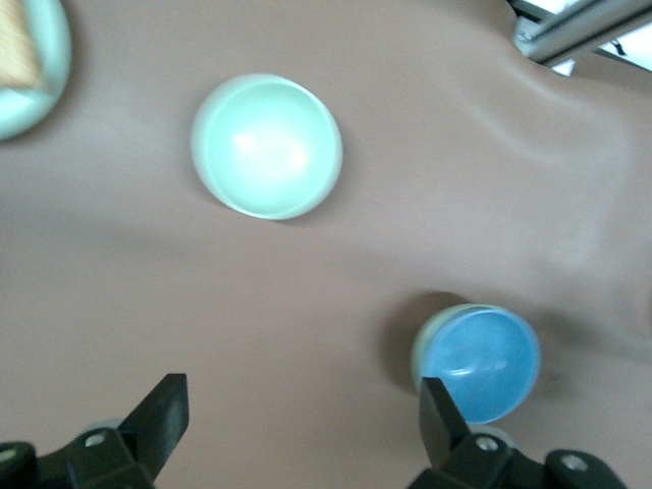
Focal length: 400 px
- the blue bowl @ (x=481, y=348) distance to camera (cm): 45.3
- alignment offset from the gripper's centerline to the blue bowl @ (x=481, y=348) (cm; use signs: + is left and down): -18.5, 7.8
